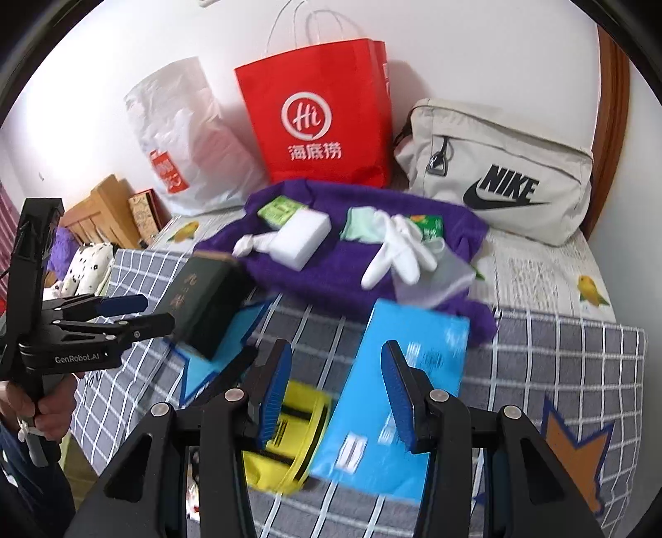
Could you check if the point at (524, 178) is closer to the camera than 100 millimetres? Return a boolean.
Answer:
False
What's the depth to the point at (477, 140)?
Answer:
283 millimetres.
Estimate, in the real 3D scene, the distance from the point at (295, 186) to the point at (267, 163).
Answer:
82 millimetres.
When you look at this photo, can you tell me which of the two, the point at (465, 327) or the point at (295, 186), is positioned farther away from the camera that took it?
Answer:
The point at (295, 186).
Camera distance of the point at (267, 163)?
Answer:
440 millimetres.
What is the Euclidean distance between the point at (477, 140) and the point at (432, 412)?
Answer:
366 millimetres.
